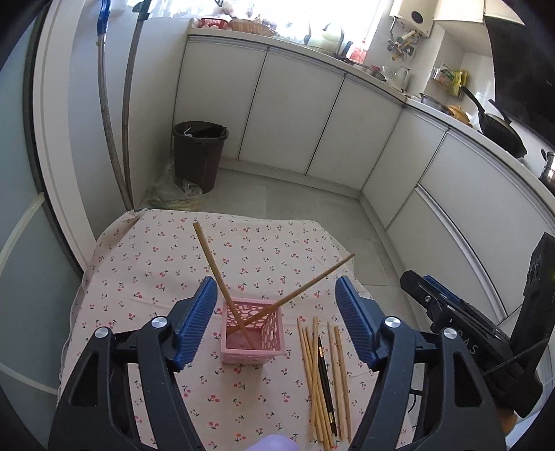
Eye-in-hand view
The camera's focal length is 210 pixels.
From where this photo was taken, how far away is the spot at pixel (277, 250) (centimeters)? 48.7
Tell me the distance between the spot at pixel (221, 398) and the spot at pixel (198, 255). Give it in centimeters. 27.7
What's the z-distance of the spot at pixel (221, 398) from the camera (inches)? 9.1
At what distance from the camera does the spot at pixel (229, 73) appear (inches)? 32.3
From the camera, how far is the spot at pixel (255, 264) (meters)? 0.437
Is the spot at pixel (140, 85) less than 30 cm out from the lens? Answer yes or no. no
